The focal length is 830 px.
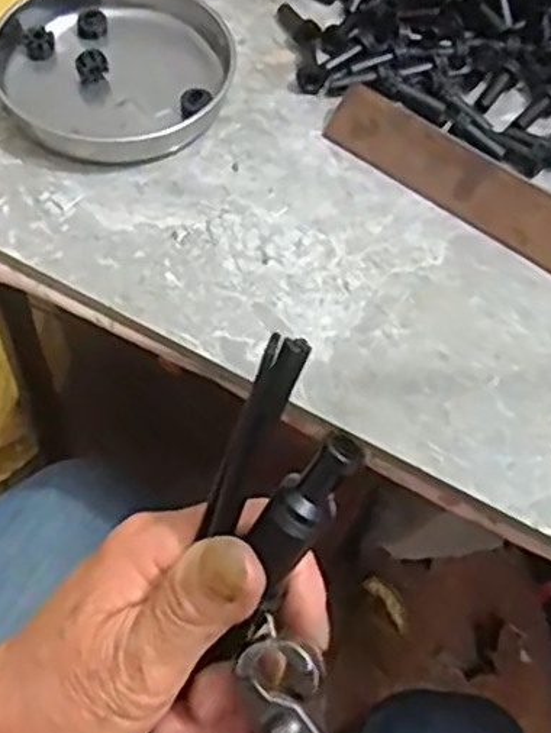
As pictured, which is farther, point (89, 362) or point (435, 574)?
point (435, 574)

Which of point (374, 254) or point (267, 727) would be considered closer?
point (267, 727)

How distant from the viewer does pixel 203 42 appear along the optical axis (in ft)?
1.64

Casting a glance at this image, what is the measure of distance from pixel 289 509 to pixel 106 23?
15.42 inches

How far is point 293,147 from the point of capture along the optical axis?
1.605ft

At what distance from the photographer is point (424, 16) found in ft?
1.73

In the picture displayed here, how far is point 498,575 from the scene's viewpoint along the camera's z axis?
1194 millimetres

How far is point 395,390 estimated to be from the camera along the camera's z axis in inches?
16.33

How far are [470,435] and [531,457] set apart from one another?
30 millimetres

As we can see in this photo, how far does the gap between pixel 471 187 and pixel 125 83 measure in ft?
0.73

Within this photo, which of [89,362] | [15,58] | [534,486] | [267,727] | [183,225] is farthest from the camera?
[89,362]

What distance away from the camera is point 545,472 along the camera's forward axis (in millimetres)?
400

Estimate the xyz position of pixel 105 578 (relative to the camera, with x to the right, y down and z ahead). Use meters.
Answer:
(-0.053, 0.066, 0.268)

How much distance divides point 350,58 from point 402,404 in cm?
24.0

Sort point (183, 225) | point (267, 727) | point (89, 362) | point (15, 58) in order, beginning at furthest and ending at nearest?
point (89, 362) > point (15, 58) > point (183, 225) > point (267, 727)

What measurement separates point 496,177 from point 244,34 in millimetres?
202

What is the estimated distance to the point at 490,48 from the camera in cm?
53.0

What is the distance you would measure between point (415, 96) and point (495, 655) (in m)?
0.90

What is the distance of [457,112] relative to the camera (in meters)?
0.49

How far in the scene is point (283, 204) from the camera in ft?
1.53

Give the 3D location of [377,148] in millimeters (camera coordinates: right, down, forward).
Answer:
(61, -129, 483)

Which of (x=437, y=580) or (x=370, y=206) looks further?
(x=437, y=580)

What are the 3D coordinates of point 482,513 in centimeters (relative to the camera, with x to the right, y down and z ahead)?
(9.7, 6.8, 40.3)
